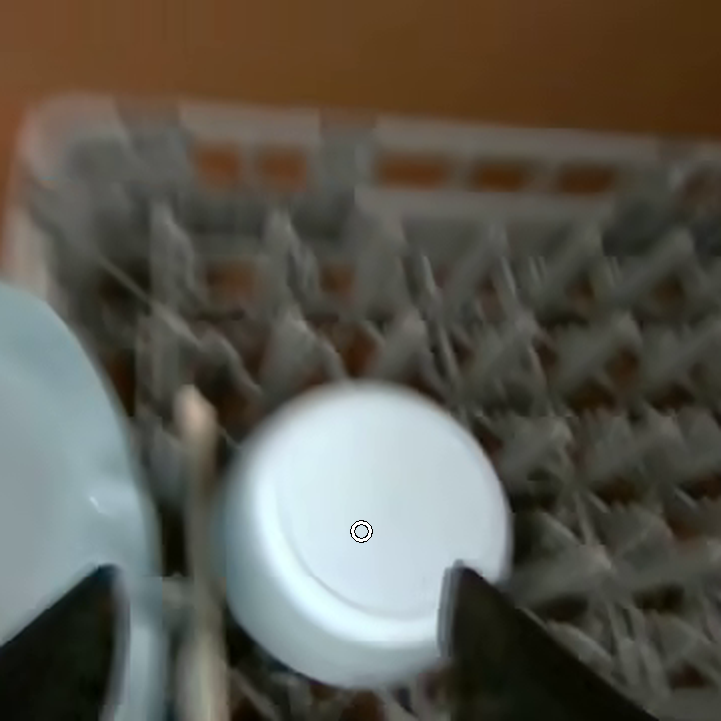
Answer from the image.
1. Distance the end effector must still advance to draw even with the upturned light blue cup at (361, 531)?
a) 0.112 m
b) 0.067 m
a
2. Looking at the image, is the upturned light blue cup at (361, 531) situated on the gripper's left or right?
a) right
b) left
a
